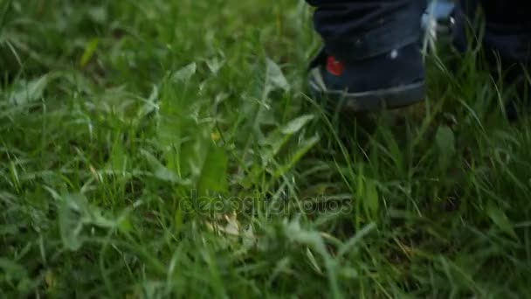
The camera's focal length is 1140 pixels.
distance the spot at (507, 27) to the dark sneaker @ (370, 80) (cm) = 18
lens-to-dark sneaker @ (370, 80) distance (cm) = 125
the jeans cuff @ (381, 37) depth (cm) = 124
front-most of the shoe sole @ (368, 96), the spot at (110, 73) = shoe sole @ (368, 96)
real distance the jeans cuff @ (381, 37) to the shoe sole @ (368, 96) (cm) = 7
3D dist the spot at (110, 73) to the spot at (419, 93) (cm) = 42
